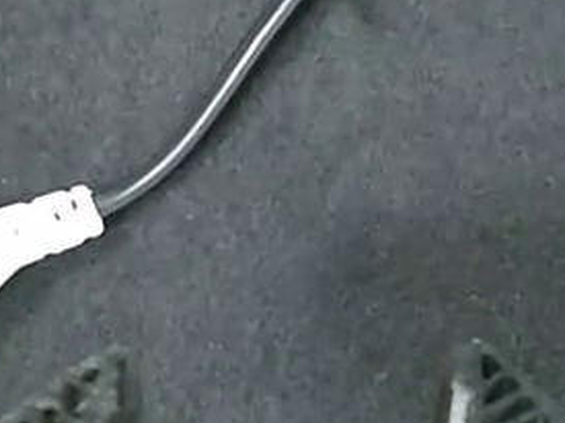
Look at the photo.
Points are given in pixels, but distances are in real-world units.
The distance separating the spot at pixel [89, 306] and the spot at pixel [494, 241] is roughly 0.070 m.
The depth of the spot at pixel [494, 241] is 0.159 m.
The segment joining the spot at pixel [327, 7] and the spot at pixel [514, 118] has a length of 0.037 m.
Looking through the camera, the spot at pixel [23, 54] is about 0.163 m away.
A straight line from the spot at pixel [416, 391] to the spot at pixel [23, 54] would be 0.090 m long.
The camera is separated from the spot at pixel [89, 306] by 0.161 m.
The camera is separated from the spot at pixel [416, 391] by 0.158 m.
